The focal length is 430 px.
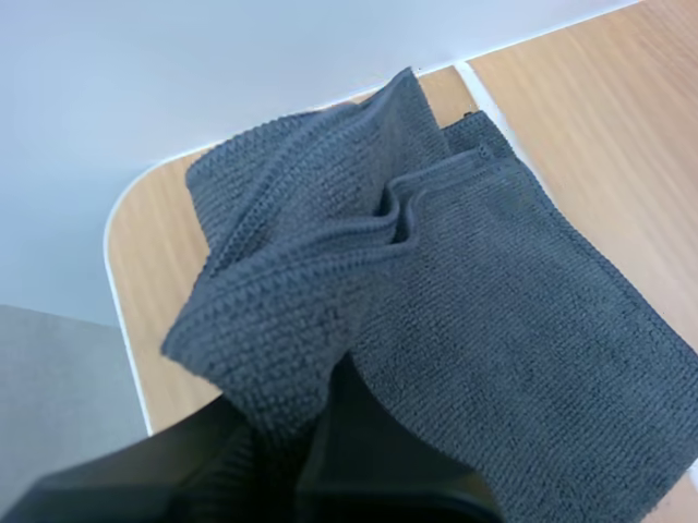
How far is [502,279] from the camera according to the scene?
0.654 feet

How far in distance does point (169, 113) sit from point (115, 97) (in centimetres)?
2.3

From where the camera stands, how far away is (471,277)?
0.653 ft

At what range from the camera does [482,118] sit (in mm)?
228

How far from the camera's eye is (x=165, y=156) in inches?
8.58

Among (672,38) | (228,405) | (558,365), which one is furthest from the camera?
(672,38)

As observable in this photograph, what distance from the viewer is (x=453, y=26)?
8.36 inches

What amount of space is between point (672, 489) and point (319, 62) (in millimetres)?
246

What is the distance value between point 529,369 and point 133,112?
0.681ft

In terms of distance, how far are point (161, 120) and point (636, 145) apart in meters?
0.245

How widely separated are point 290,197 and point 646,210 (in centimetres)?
19.5

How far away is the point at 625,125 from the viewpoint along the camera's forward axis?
233 mm

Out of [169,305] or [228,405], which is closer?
[228,405]

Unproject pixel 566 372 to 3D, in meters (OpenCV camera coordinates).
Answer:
(0.093, 0.050, 0.187)

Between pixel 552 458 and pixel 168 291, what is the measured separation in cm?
18.9

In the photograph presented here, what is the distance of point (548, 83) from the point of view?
241 millimetres

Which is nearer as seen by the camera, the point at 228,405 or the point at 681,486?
the point at 228,405

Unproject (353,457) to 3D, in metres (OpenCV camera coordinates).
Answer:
(0.000, 0.030, 0.064)

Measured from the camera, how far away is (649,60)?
0.245 meters

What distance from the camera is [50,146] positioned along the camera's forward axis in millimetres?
181

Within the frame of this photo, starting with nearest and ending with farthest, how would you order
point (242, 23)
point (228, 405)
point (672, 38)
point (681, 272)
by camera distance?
1. point (228, 405)
2. point (242, 23)
3. point (681, 272)
4. point (672, 38)

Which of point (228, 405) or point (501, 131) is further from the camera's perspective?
point (501, 131)

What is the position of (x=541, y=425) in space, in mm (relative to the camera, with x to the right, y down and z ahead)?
(79, 71, 180)
